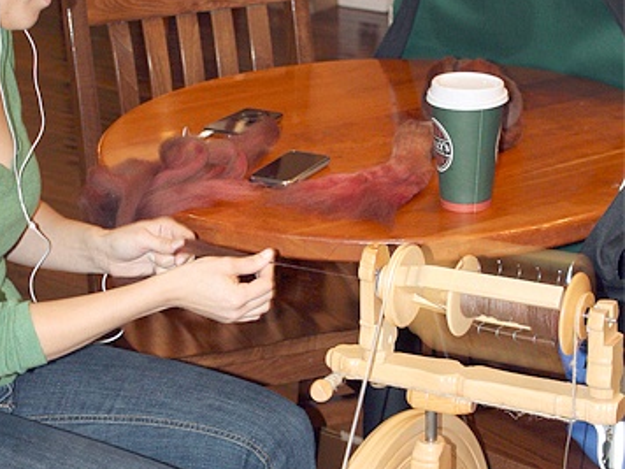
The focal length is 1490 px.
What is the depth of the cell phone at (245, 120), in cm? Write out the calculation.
Edge pixels: (199, 135), (276, 112)
Physical size across the line of sight ≈ 10.1 cm
Apparent size = √((276 − 199)² + (135 − 112)²) = 80 px
Depth = focal length × physical size / apparent size = 1490 × 10.1 / 80 = 188.1 cm
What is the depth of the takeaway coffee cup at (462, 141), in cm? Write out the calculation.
Edge pixels: (467, 71), (467, 213)
Physical size across the line of sight ≈ 14.7 cm
Apparent size = 213 − 71 = 142 px
Depth = focal length × physical size / apparent size = 1490 × 14.7 / 142 = 154.2 cm
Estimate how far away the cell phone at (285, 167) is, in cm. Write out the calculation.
Edge pixels: (254, 183), (323, 154)
Physical size across the line of sight ≈ 8.7 cm
Apparent size = √((323 − 254)² + (183 − 154)²) = 75 px
Depth = focal length × physical size / apparent size = 1490 × 8.7 / 75 = 172.8 cm
